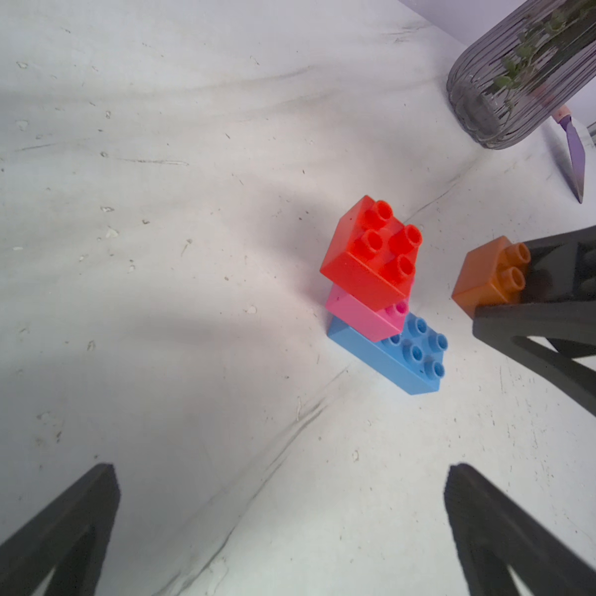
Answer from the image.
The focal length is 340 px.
(1) Is the lego located at (368, 263) on the gripper's right or left side?
[a] right
[b] left
Solution: a
(2) With 10 cm more along my pointing direction, would I still be short of the lego located at (368, 263)?
[a] Yes
[b] No
Solution: b
(3) By how much should the gripper move forward to bring its tips level with the pink square plastic brick located at (378, 326)?
[a] 15.1 cm
[b] 6.9 cm
Solution: b
(4) The lego located at (368, 263) relative to the end effector axis, up/down, as seen from the wrist camera?
[a] up 3.9 cm
[b] down 3.9 cm
Solution: a
(5) What's the camera's distance to the orange brick located at (490, 282)?
[a] 68.9 cm
[b] 23.6 cm
[c] 40.3 cm
[d] 13.8 cm
Solution: d
(6) Horizontal and vertical move so the jaws point at the pink square plastic brick located at (378, 326)?
[a] left 4.3 cm / up 0.6 cm
[b] right 4.3 cm / up 0.6 cm
Solution: b
